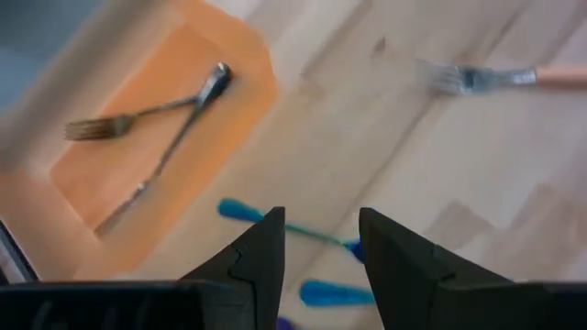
depth of point column 357, row 213
Report lengths in inches. A rough figure will do. Just the number.
Answer: 10
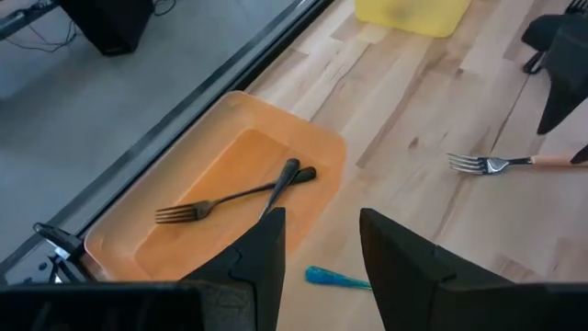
depth of point column 326, row 44
Report lengths in inches. A rough figure will do. Just the number.
Answer: 20
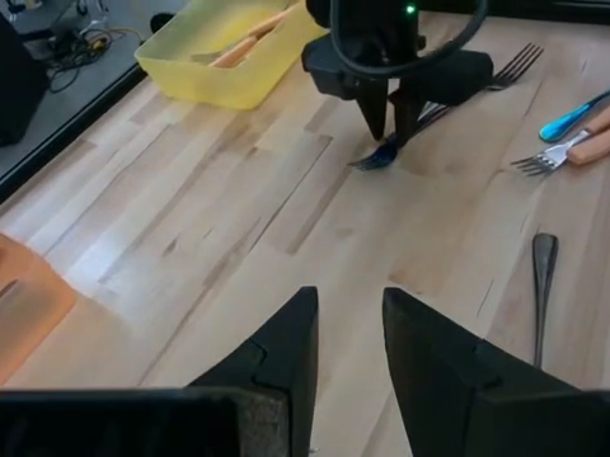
depth of point column 402, row 24
Report lengths in inches. A rough figure will do. Just the number.
Answer: 14
